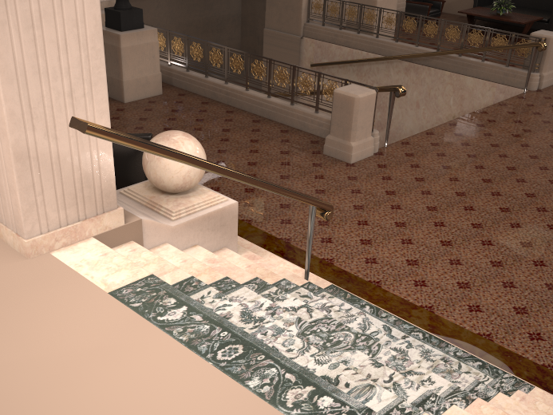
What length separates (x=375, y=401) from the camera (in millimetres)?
3514

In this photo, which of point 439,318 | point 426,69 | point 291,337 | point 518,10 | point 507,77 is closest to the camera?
point 291,337

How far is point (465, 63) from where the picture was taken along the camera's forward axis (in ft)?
41.1

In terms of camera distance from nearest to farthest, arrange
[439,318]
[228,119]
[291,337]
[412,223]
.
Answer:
[291,337] < [439,318] < [412,223] < [228,119]

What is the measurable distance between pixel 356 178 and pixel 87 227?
4280 mm

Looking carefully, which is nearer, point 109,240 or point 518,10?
point 109,240

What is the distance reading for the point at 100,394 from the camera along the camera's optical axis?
3.25 m

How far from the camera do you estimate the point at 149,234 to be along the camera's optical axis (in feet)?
16.6

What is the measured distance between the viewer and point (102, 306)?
3.93 meters

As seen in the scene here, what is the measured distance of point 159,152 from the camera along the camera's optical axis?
13.3ft

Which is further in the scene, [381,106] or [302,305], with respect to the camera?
[381,106]

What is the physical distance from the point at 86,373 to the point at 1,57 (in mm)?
1801

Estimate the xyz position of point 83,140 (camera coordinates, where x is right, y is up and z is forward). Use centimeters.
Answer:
(-121, 41, 445)

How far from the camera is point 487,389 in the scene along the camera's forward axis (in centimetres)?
423

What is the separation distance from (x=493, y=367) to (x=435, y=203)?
3086mm

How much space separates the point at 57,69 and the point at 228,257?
6.71ft

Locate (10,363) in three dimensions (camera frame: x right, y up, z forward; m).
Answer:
(-1.34, -0.78, 3.43)

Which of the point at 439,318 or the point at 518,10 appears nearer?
the point at 439,318

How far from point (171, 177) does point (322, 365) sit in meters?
2.21

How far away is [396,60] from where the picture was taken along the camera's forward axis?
44.1 feet

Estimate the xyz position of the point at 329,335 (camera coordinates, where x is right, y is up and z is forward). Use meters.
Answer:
(0.32, -0.78, 4.23)

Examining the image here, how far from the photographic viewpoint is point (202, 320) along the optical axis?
3856mm

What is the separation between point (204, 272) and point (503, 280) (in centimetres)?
293
